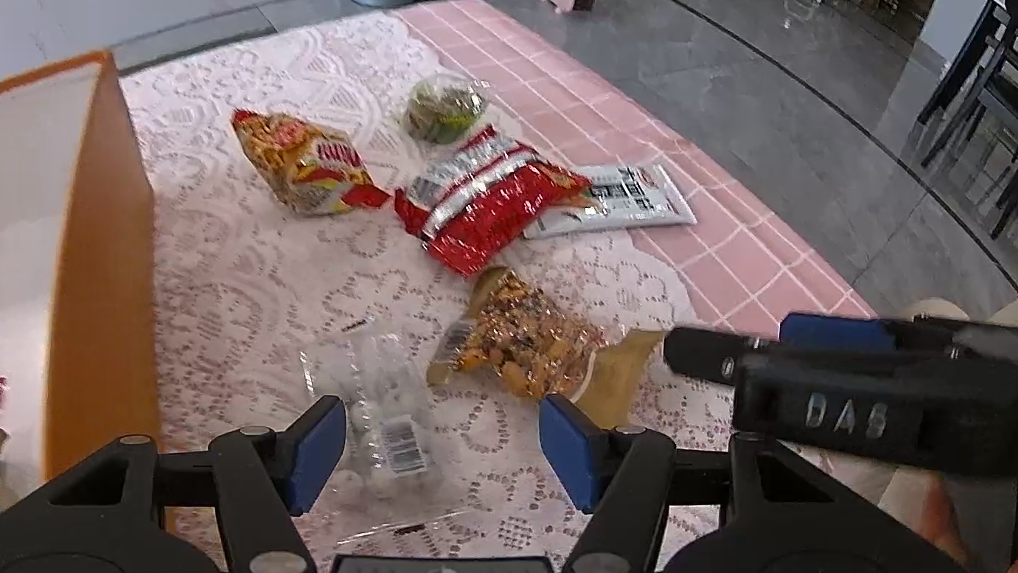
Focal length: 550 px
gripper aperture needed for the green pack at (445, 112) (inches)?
Approximately 2.1 inches.
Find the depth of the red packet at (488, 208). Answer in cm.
Approximately 32.0 centimetres.
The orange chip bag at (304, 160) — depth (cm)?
Approximately 29.2 centimetres.
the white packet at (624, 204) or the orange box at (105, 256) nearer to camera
The orange box.
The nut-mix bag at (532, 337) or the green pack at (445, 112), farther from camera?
The green pack.
